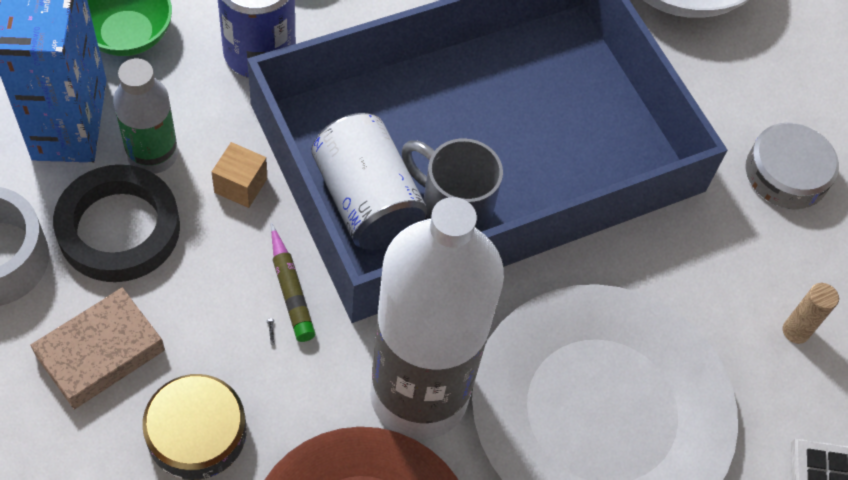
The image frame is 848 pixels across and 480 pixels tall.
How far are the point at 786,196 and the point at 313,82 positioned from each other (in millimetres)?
478

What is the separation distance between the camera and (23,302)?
3.628ft

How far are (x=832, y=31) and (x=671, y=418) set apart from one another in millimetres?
504

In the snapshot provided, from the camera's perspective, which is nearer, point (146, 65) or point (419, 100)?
point (146, 65)

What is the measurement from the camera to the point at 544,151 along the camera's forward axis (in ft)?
4.020

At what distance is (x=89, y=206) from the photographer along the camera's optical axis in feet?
3.801

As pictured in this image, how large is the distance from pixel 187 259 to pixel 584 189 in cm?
38.8

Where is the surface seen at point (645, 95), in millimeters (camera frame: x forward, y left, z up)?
(1255, -226, 147)

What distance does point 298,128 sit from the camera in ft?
3.989

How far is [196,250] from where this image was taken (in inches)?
45.07

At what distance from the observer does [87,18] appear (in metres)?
1.128

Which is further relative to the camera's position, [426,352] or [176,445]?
[176,445]

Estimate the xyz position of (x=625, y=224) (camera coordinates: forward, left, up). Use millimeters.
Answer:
(1195, -195, 15)

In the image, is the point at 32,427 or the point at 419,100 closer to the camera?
the point at 32,427

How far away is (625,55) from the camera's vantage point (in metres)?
1.266

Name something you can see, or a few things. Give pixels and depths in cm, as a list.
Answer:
- can [194,426]: 102.5 cm

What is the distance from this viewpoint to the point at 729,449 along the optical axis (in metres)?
1.072

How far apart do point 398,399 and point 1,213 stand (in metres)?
0.415
